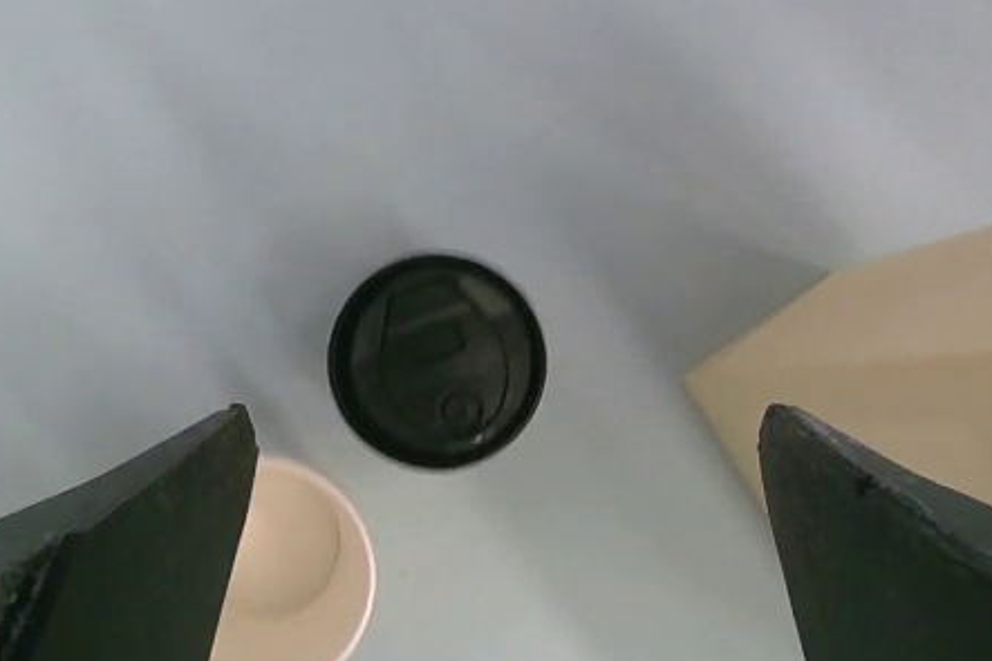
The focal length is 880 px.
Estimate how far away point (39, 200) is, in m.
0.424
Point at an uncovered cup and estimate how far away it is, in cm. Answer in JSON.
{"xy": [287, 588], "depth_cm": 37.2}
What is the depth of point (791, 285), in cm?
48.5
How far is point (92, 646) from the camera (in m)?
0.092
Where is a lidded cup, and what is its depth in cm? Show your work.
Pixel: (440, 359)
Edges: (328, 361), (545, 361)
Size in the image = 545 − 328 = 217 px
Actual size ≈ 8.7 cm
Depth = focal length × actual size ÷ size in the image = 880 × 8.7 ÷ 217 = 35.3 cm
